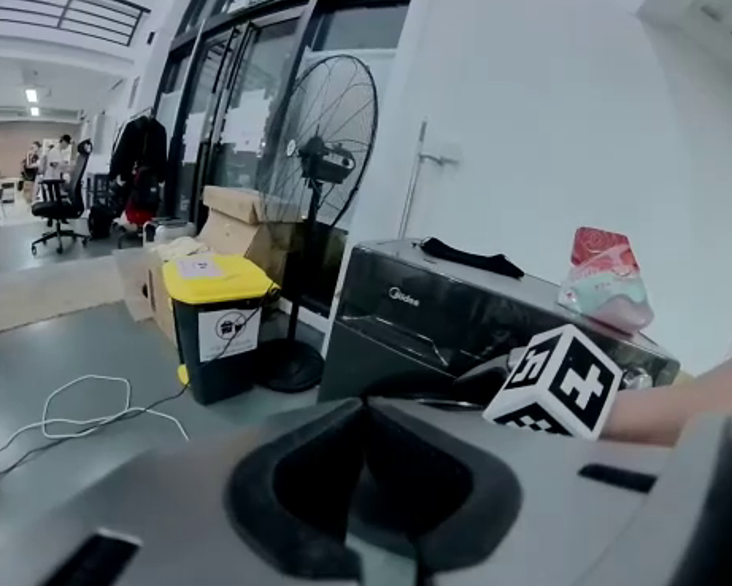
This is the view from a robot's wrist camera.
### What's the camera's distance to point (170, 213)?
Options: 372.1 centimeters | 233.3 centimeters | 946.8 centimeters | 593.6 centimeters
233.3 centimeters

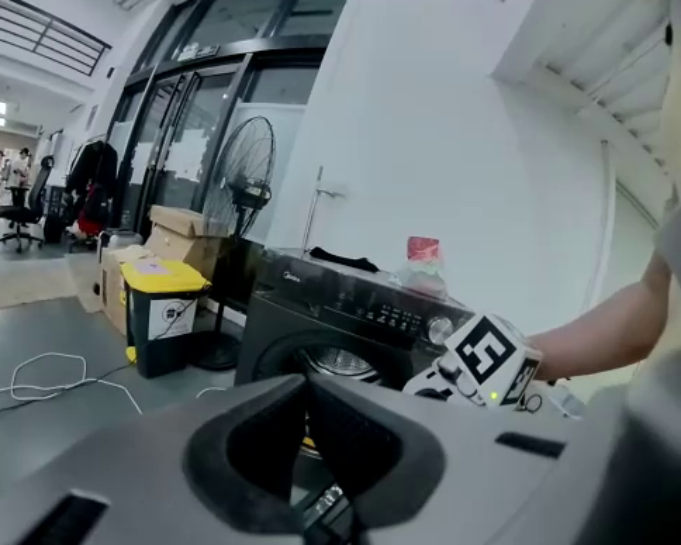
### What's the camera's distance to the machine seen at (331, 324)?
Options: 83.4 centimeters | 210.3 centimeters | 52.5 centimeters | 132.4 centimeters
52.5 centimeters

